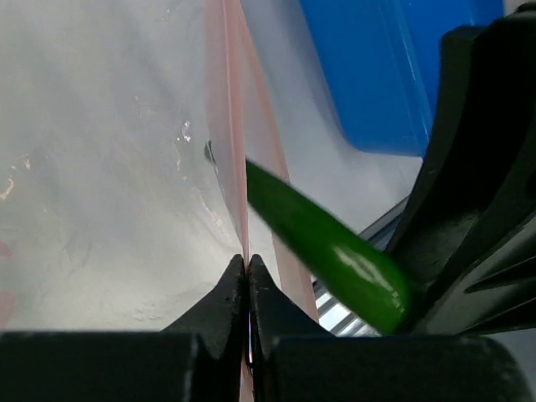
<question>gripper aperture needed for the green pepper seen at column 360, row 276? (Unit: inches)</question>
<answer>0.9 inches</answer>
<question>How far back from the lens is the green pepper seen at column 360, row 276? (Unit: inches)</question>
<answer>6.1 inches</answer>
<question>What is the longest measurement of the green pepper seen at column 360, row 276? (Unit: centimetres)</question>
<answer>8.1 centimetres</answer>
